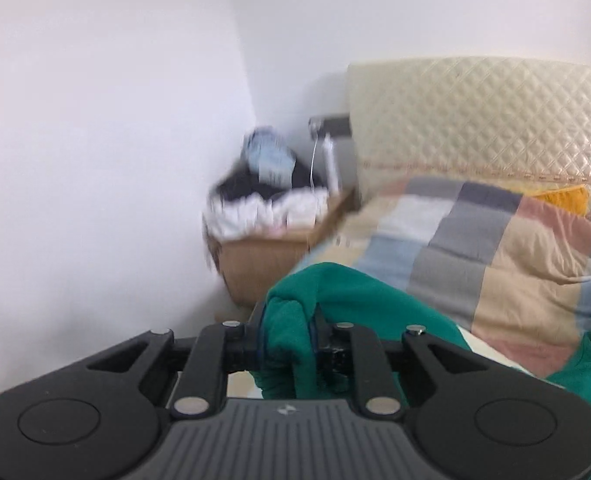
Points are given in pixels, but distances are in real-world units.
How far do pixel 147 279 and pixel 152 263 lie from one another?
0.054 metres

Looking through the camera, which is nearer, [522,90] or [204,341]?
[204,341]

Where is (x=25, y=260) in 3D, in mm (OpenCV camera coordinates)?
(-642, 53, 581)

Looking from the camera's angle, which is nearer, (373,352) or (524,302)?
(373,352)

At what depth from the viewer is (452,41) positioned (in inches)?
32.54

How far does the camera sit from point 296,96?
47.07 inches

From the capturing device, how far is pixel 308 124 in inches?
48.26

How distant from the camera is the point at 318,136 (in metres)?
1.203

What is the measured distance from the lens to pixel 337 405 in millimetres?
59

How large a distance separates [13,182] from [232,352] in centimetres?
78.5

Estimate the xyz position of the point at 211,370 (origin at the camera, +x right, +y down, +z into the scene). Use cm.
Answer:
(-2.0, 3.1, 7.2)

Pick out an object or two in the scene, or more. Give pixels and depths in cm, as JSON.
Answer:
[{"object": "nightstand", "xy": [272, 256], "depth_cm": 102.3}, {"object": "patchwork quilt", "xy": [506, 256], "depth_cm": 62.3}]

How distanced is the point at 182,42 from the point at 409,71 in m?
0.762

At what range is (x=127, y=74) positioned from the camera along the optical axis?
0.770 meters

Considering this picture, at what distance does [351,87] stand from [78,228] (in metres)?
0.948

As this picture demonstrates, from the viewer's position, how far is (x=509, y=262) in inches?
24.25

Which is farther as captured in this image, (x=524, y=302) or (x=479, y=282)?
(x=479, y=282)

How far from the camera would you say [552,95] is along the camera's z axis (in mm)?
671
